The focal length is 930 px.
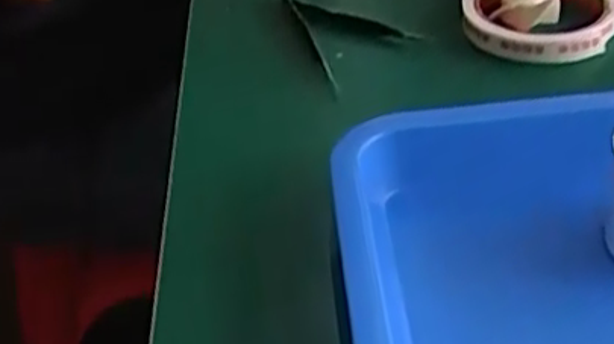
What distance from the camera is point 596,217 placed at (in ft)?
1.307

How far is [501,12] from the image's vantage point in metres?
0.561

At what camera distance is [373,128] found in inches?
16.81

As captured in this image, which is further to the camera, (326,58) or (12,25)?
(12,25)

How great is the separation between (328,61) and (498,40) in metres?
0.098

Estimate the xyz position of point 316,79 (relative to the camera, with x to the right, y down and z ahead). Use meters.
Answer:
(0.005, -0.054, 0.541)

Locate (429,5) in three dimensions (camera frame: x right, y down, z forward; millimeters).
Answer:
(79, -107, 593)

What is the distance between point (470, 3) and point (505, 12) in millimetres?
22

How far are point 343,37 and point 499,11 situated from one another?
0.315ft

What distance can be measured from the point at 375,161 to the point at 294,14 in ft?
0.657

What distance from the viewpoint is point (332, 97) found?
0.517 m

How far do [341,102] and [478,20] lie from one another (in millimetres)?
100

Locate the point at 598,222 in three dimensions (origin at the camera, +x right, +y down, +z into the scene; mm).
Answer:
(127, 22, 398)

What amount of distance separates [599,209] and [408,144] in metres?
0.089

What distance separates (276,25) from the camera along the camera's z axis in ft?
2.014

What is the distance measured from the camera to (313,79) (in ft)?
1.780

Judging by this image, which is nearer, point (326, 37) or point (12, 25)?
point (326, 37)

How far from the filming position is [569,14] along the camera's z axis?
0.554 metres

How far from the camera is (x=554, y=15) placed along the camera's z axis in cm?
55.0

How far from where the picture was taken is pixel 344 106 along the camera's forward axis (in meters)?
0.516
